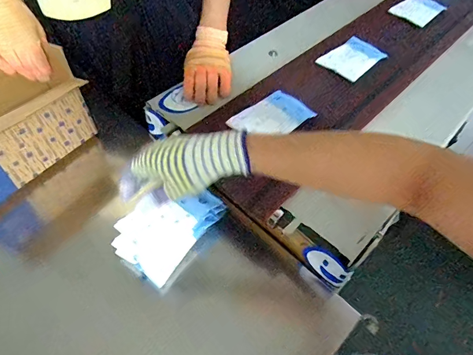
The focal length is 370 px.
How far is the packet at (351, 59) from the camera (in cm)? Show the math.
Edge pixels: (315, 62), (387, 55)
Physical span ≈ 14.5 cm
Span in pixels = sqrt((387 - 315)^2 + (62 - 55)^2) = 72 px
Depth = focal length * physical span / span in pixels = 370 * 14.5 / 72 = 74.5 cm
